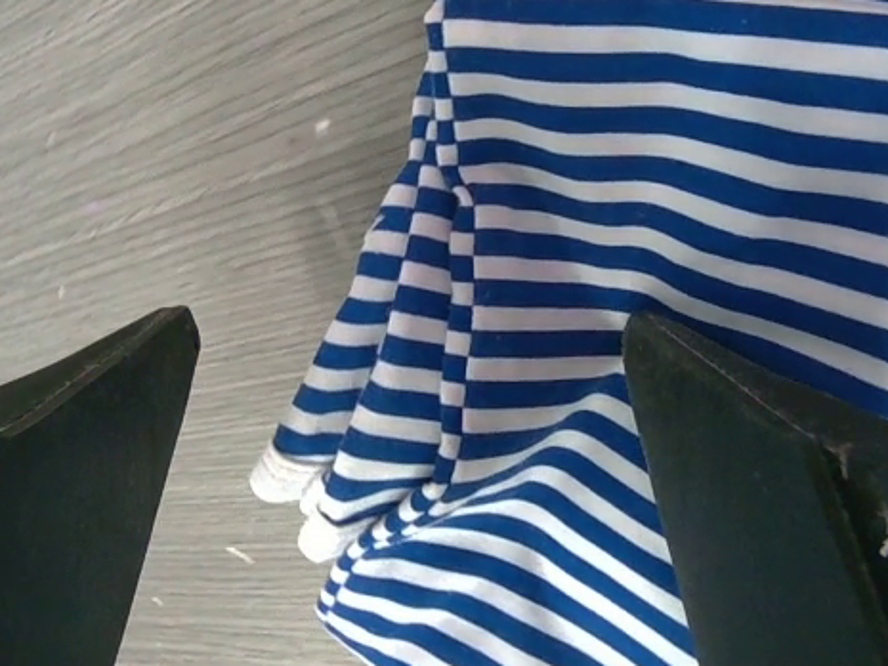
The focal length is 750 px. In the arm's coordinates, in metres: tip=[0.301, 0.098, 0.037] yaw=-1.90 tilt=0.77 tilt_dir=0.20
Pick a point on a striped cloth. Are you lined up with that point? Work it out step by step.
Striped cloth: pixel (774, 147)
Where the gripper would land if lowered vertically: (408, 326)
Error right in the image ≈ 0.063 m
Error up in the image ≈ 0.038 m
Image right, in the arm's axes = (cos(yaw), sin(yaw)) = (cos(-1.90), sin(-1.90)) = (-0.323, -0.946)
Image up, in the arm's axes = (-sin(yaw), cos(yaw)) = (0.946, -0.323)
Move = error right × image right + error up × image up = 0.063 × (-0.323, -0.946) + 0.038 × (0.946, -0.323) = (0.016, -0.072) m
Target = tip + move = (0.301, 0.098) + (0.016, -0.072) = (0.317, 0.026) m
Length of the move = √(0.016² + (-0.072)²) = 0.074 m
Lined up (within 0.02 m)? 0.074 ≥ 0.02, so no
